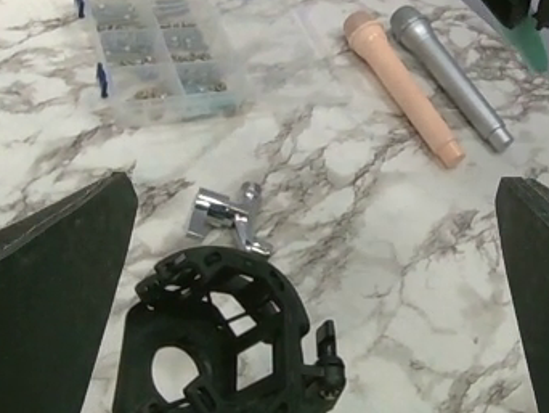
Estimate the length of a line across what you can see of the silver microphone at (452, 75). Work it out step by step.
Physical size ≈ 22.6 cm
Opposite edges: (397, 12), (510, 141)
Size in the image = √((510 − 397)² + (141 − 12)²) = 171 px
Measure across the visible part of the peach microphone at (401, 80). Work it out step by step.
Physical size ≈ 22.9 cm
Opposite edges: (350, 15), (462, 158)
Size in the image = √((462 − 350)² + (158 − 15)²) = 182 px
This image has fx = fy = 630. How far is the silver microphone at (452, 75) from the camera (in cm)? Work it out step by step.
Distance from the camera = focal length × physical size / size in the image = 630 × 22.6 / 171 = 83.3 cm
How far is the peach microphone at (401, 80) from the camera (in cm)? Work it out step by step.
Distance from the camera = focal length × physical size / size in the image = 630 × 22.9 / 182 = 79.3 cm
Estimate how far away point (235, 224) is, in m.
0.56
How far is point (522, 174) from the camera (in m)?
0.76
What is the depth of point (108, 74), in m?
0.60
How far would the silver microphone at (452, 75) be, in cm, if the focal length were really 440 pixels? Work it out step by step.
Distance from the camera = focal length × physical size / size in the image = 440 × 22.6 / 171 = 58.2 cm
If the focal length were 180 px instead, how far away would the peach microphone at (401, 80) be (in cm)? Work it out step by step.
Distance from the camera = focal length × physical size / size in the image = 180 × 22.9 / 182 = 22.6 cm
